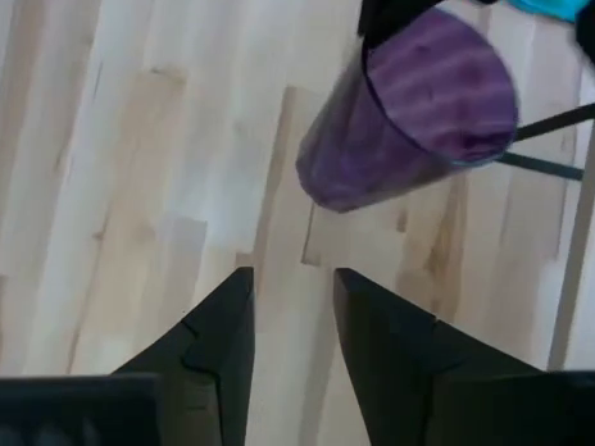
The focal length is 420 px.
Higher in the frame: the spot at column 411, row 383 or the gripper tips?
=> the gripper tips
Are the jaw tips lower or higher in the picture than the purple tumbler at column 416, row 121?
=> lower
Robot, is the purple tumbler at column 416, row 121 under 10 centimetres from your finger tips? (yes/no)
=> no
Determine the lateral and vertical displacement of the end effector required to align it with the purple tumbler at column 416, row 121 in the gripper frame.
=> right by 7.9 centimetres, up by 2.2 centimetres
